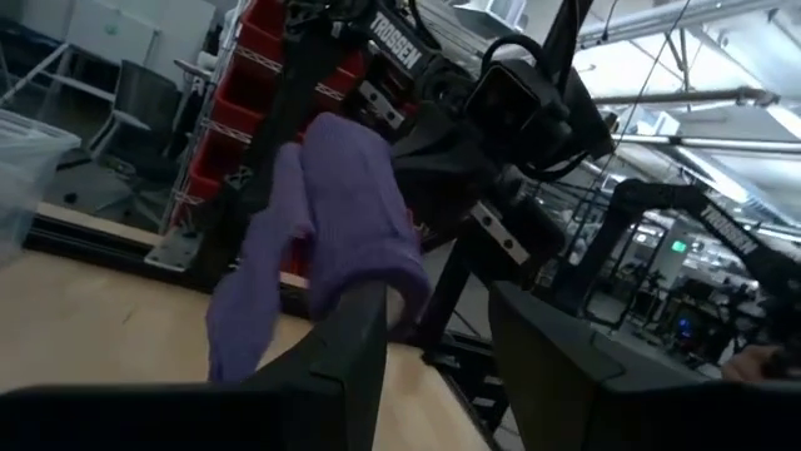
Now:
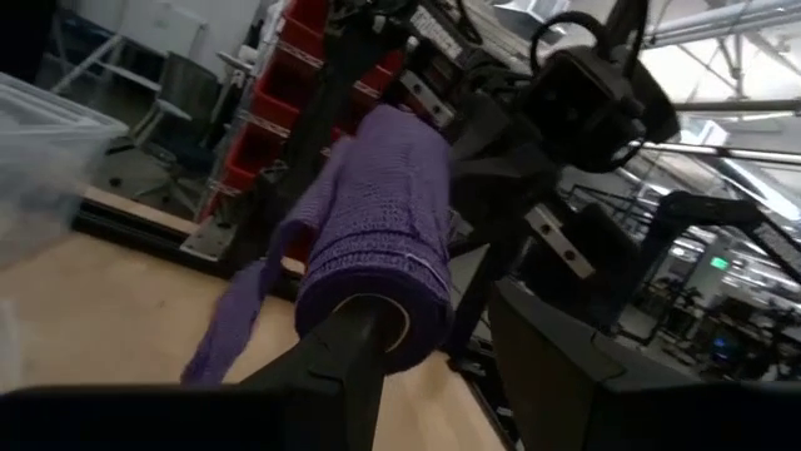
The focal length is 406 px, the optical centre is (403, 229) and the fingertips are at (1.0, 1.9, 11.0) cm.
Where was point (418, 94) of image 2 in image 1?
[374, 102]
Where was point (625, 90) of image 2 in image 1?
[552, 97]
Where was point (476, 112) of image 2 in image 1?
[423, 117]
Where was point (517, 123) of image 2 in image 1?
[461, 126]
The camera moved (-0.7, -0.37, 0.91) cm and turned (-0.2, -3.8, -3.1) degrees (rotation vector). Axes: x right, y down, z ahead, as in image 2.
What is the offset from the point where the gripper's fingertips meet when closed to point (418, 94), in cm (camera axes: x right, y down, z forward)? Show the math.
In image 1: (374, 102)
Lens distortion: small
Without the rotation = (374, 102) rotated by (0.2, 3.8, 3.1) degrees = (408, 100)
Parallax in x = 408 - 418 = -10 px
Pixels from centre = 408 - 403 = 5 px
Depth = (focal length * move right - pixels from centre * move ahead) / parallax = (406 * (-0.7) - 5 * 0.91) / (-10) = (-284.2 - 4.55) / (-10) = -288.75 / (-10) = 28.9 cm
Right of the camera = (x - centre x) * depth / focal length = (418 - 403) * 28.9 / 406 = 1.1 cm
Down from the camera = (y - centre y) * depth / focal length = (94 - 229) * 28.9 / 406 = -9.6 cm
From the fingertips = (right, down, depth) - fingertips = (1.1, -9.6, 28.9) - (1.0, 1.9, 11.0) = (0.1, -11.5, 17.9) cm
Between the fingers? no
